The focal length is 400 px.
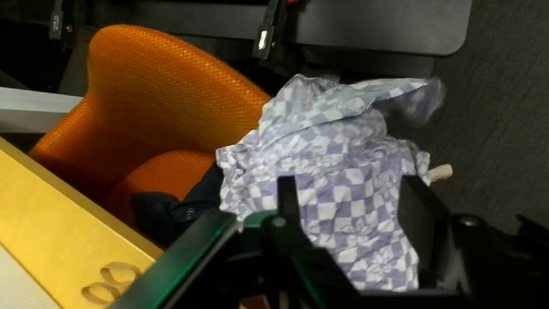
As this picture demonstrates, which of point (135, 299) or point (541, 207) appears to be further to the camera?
point (541, 207)

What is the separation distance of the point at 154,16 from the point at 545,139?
3.364 ft

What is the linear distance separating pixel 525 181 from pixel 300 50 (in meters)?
0.899

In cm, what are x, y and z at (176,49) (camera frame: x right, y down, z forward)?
(-10.5, -11.3, 43.9)

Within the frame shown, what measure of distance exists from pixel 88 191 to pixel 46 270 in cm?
27.7

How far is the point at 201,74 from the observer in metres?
0.432

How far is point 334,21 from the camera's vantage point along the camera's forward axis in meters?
0.419

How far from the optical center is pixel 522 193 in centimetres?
106.8

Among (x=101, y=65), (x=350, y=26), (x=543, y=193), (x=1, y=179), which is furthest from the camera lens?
(x=543, y=193)

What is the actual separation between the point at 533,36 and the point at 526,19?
1.94 inches

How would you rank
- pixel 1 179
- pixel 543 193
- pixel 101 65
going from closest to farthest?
pixel 101 65 → pixel 1 179 → pixel 543 193

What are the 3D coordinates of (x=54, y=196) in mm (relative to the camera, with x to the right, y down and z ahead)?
(-293, 57, 546)

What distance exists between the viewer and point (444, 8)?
384 millimetres

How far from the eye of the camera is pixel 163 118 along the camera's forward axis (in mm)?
620

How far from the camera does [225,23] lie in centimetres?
46.1

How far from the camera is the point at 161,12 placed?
1.599 feet

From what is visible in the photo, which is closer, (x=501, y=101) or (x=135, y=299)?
(x=135, y=299)

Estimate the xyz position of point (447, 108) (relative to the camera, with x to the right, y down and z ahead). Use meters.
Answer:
(0.486, -0.130, 1.132)

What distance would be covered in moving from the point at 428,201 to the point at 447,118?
1.093 meters

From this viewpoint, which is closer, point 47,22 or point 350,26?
point 350,26

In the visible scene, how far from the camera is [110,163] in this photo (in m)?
0.795

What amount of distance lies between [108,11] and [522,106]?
3.371 ft

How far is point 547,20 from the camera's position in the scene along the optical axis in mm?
1038
